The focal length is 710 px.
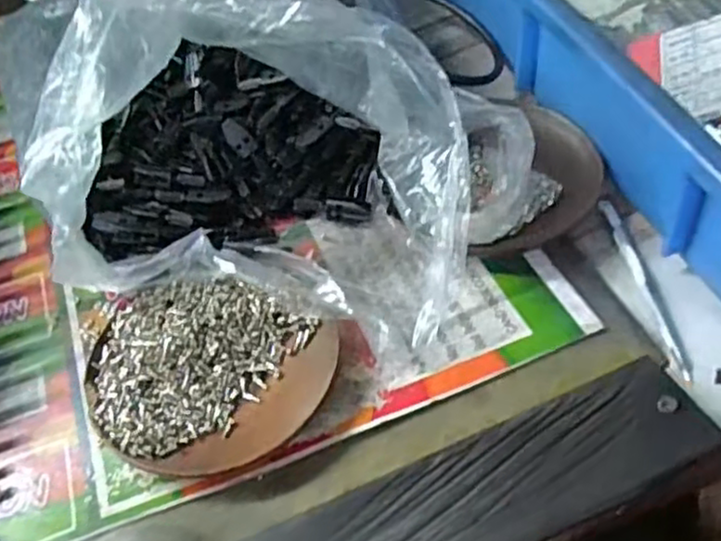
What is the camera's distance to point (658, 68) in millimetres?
362

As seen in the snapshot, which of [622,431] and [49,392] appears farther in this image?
[49,392]

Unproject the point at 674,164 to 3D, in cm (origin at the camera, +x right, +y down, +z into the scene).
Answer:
(14.6, -4.9, 33.6)

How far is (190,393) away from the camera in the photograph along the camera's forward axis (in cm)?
31.2

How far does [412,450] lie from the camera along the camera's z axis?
0.302 metres

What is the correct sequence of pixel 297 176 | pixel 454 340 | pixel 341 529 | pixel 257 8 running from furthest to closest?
pixel 297 176, pixel 454 340, pixel 257 8, pixel 341 529

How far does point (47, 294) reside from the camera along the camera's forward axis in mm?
377

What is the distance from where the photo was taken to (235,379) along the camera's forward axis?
32.1cm

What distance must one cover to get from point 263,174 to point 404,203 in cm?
9.9

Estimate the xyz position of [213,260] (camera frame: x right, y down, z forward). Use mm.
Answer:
(-67, -4, 321)

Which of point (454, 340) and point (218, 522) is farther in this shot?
point (454, 340)

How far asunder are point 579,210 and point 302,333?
0.155 metres

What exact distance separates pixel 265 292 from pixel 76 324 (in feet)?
0.352

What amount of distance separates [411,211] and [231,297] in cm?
9.5

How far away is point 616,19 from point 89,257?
356mm

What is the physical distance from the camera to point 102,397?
1.018 feet

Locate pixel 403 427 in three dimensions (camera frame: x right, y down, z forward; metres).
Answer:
(0.019, 0.069, 0.308)

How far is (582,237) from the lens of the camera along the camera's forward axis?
370 mm

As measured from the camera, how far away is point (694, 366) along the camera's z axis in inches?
12.43

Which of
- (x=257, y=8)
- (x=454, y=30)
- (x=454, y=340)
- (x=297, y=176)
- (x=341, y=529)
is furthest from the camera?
(x=454, y=30)

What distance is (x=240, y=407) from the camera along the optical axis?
0.314 metres

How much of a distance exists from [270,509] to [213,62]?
279 millimetres

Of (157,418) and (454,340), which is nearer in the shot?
(157,418)
